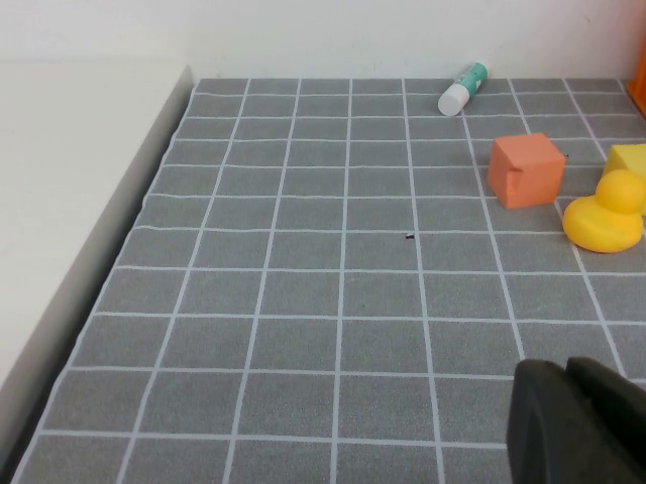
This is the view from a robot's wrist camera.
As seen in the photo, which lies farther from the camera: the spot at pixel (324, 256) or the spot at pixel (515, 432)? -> spot at pixel (324, 256)
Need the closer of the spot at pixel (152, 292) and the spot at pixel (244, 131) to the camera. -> spot at pixel (152, 292)
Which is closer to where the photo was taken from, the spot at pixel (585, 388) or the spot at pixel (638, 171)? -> spot at pixel (585, 388)
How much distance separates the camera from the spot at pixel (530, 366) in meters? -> 0.106
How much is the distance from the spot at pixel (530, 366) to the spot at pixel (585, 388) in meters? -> 0.011
